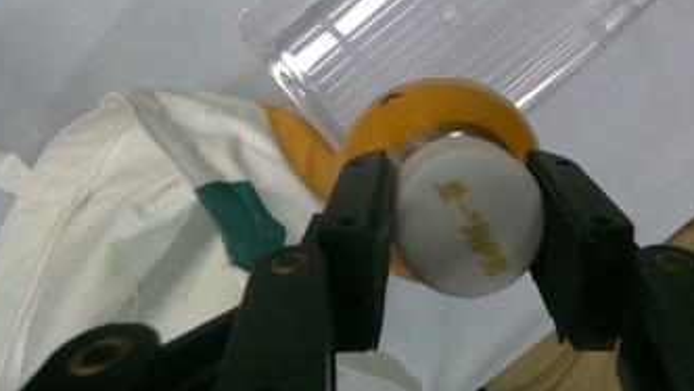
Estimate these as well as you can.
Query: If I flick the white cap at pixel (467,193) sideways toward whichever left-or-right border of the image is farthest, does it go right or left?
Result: left
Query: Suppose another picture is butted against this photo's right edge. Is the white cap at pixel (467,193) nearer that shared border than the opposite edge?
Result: yes
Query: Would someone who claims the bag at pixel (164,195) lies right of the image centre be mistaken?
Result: yes
